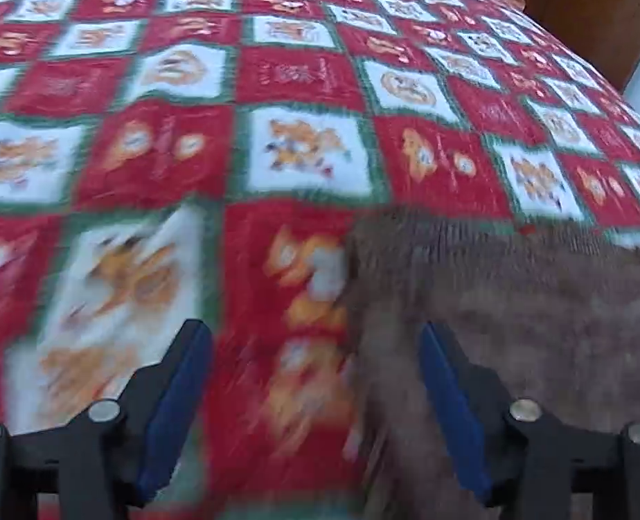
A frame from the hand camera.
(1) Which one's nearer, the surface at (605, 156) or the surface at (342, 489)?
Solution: The surface at (342, 489).
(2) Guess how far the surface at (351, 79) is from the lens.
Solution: 12.5 inches.
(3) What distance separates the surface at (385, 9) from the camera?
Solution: 20.0 inches.
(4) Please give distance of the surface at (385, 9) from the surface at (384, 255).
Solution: 18.4 inches.
